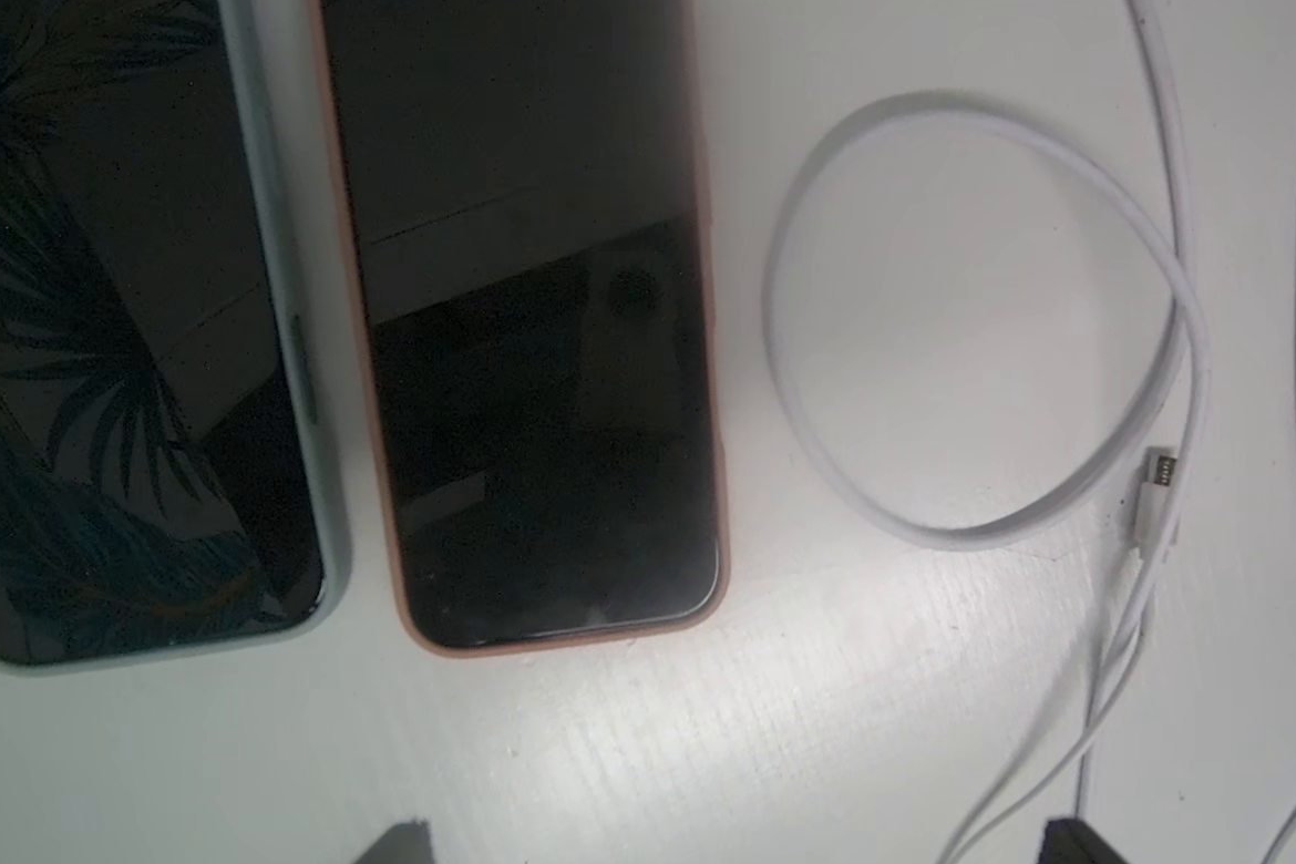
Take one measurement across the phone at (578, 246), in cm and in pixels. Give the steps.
Real span ≈ 7.2 cm
Opposite edges: (351, 265), (707, 236)
Apparent span = √((707 − 351)² + (265 − 236)²) = 357 px
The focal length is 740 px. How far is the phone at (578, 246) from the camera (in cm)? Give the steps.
Depth = focal length × real span / apparent span = 740 × 7.2 / 357 = 14.9 cm
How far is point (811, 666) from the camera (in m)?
0.187
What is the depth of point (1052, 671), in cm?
19.7
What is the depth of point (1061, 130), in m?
0.177
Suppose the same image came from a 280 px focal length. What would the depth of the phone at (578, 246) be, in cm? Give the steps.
Depth = focal length × real span / apparent span = 280 × 7.2 / 357 = 5.6 cm
